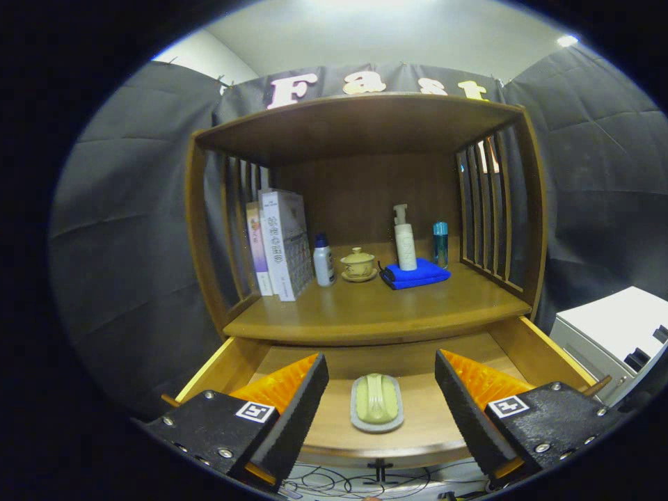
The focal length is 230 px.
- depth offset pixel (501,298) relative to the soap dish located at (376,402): 0.083 m
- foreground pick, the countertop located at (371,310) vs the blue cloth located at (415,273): the countertop
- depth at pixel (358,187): 0.597 m
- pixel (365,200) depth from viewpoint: 0.600 m
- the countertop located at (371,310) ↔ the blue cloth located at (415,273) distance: 0.160 m
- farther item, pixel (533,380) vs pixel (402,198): pixel (402,198)
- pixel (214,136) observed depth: 0.303 m
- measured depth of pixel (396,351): 0.386 m
